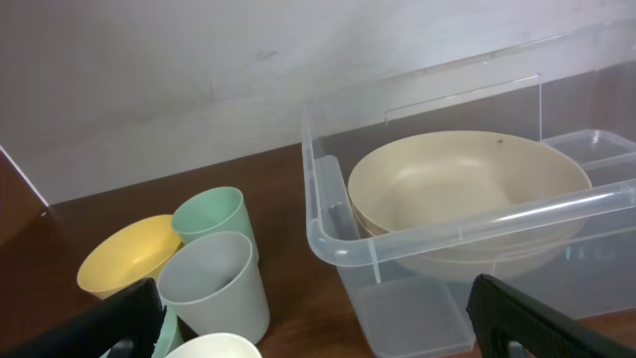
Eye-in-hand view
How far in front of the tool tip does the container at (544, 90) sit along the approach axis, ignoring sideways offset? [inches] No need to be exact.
13in
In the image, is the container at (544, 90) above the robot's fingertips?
Yes
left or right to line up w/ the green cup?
Left
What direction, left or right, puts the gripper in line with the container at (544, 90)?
Right
